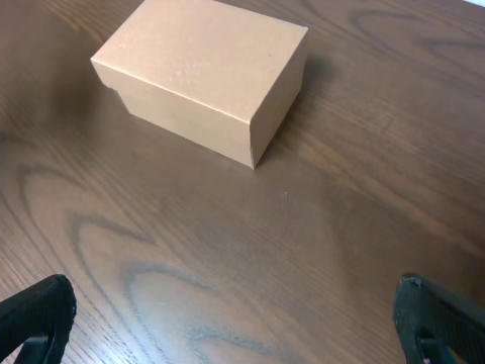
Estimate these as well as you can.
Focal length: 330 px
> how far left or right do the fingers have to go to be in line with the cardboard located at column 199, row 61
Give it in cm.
Left: 3.4 cm.
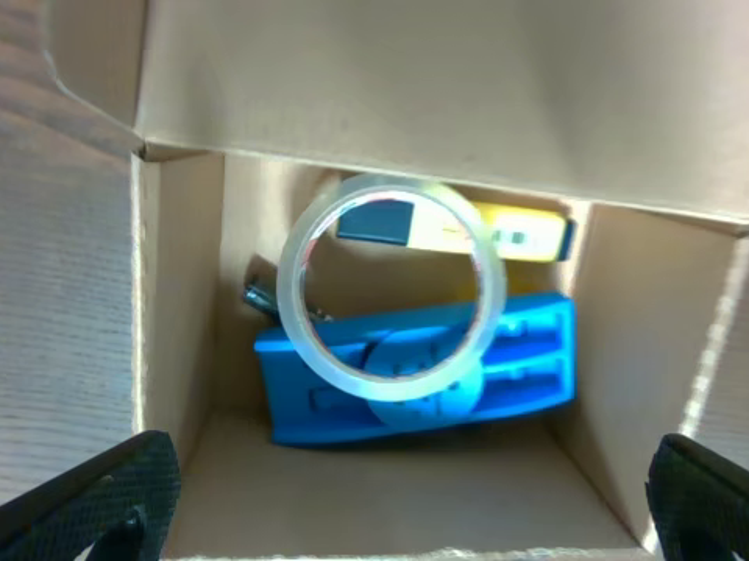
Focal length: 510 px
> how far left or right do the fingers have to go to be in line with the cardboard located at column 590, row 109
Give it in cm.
Right: 5.3 cm.
